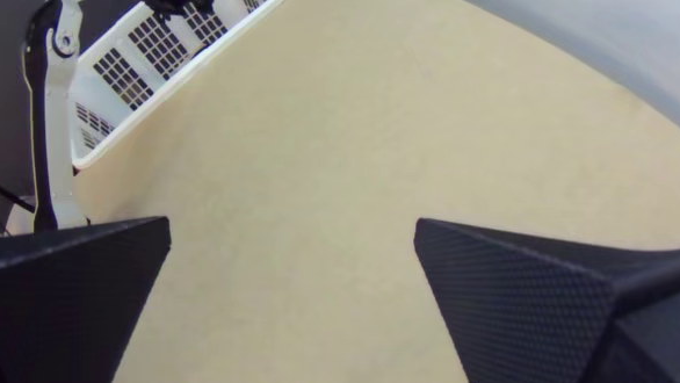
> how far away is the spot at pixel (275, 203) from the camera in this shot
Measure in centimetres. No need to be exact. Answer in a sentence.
The spot at pixel (275, 203) sits 49 centimetres from the camera.
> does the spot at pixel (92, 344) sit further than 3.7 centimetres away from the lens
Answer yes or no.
Yes
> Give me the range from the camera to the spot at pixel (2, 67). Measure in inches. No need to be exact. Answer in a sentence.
Seen from the camera, the spot at pixel (2, 67) lies at a depth of 42 inches.
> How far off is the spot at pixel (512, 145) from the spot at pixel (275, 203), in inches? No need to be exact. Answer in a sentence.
The estimated distance from the spot at pixel (512, 145) to the spot at pixel (275, 203) is 12 inches.
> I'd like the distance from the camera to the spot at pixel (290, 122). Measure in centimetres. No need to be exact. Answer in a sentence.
Along the camera's viewing axis, the spot at pixel (290, 122) is 54 centimetres out.
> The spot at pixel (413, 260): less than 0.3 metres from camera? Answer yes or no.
No
